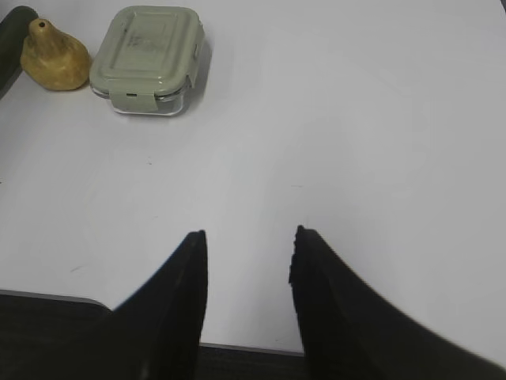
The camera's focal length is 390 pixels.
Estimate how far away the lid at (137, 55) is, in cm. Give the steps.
Actual size ~ 10.3 cm
Edge pixels: (100, 48), (197, 67)
Size in the image = sqrt((197 - 100)**2 + (67 - 48)**2) = 99 px
Distance = focal length * actual size / size in the image = 390 * 10.3 / 99 = 40.6 cm
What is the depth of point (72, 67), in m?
0.433
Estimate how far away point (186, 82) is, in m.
0.401
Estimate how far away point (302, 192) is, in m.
0.380
